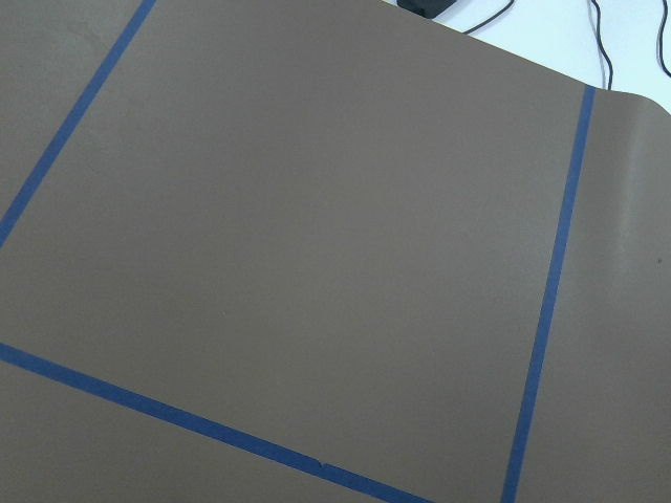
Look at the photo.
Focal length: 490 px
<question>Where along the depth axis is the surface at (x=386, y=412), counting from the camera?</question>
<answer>34.8 cm.</answer>
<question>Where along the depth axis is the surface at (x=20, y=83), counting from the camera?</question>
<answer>37.9 cm.</answer>
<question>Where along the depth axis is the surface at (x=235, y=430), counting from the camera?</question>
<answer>33.0 cm.</answer>
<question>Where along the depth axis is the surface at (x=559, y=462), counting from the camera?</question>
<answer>35.5 cm.</answer>
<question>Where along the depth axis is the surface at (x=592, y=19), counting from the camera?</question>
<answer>63.7 cm.</answer>
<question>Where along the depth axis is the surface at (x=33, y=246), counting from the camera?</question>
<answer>34.5 cm.</answer>
